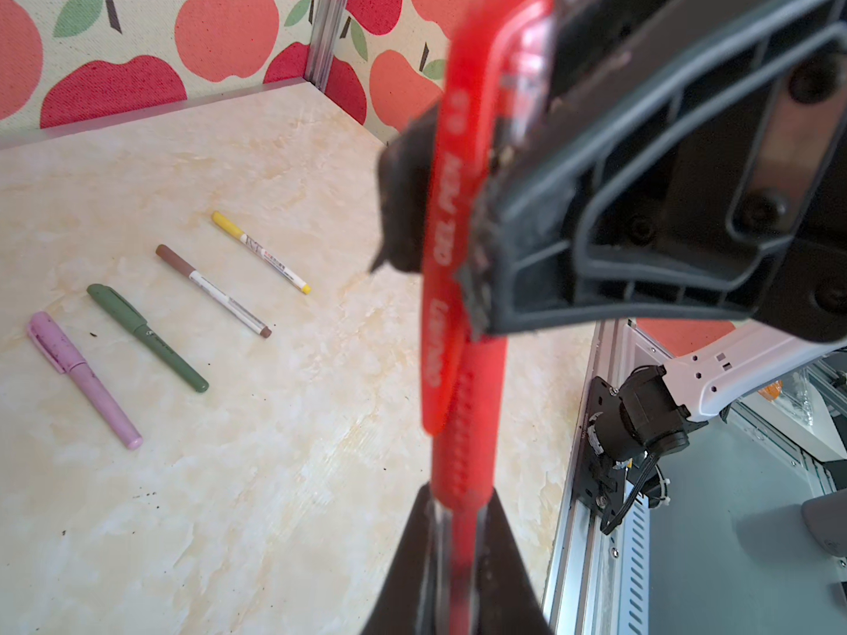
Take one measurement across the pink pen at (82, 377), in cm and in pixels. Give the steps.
True size ≈ 13.8 cm
Opposite edges: (31, 317), (140, 444)
Size in pixels = √((140 - 31)² + (444 - 317)²) = 167 px
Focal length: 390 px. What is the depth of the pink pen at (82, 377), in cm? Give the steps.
Distance from the camera = focal length · true size / size in pixels = 390 · 13.8 / 167 = 32.2 cm
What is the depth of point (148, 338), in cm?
35.7
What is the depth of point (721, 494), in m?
0.615
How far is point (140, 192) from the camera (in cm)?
45.1
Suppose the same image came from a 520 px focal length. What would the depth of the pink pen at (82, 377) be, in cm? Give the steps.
Distance from the camera = focal length · true size / size in pixels = 520 · 13.8 / 167 = 43.0 cm
